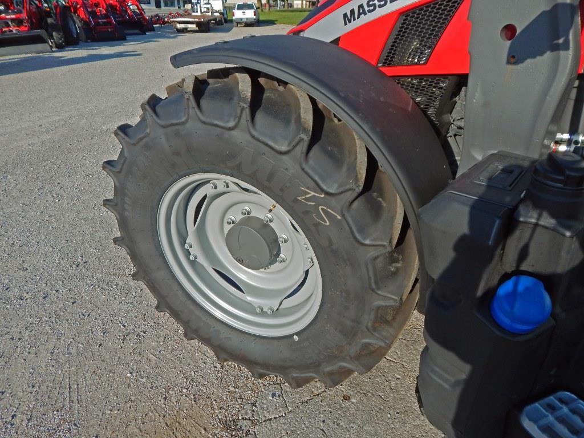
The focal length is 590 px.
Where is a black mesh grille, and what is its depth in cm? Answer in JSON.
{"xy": [426, 93], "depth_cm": 236.3}
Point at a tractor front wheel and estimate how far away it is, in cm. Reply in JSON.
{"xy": [264, 226], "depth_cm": 244.5}
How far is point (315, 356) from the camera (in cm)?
235.3
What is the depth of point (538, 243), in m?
1.65
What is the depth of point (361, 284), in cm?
208.5
